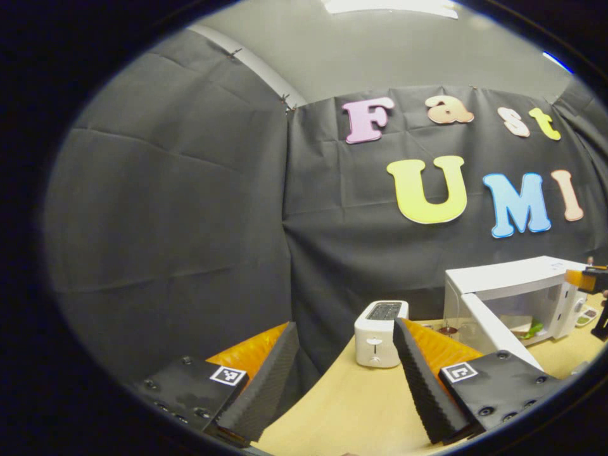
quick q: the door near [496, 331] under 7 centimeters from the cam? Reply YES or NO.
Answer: NO
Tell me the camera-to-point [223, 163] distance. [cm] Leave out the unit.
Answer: 66.6
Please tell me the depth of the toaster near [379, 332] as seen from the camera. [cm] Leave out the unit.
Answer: 40.3
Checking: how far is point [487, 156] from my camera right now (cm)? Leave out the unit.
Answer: 57.7
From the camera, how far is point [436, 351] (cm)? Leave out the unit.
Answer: 7.3
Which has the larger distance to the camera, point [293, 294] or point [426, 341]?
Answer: point [293, 294]
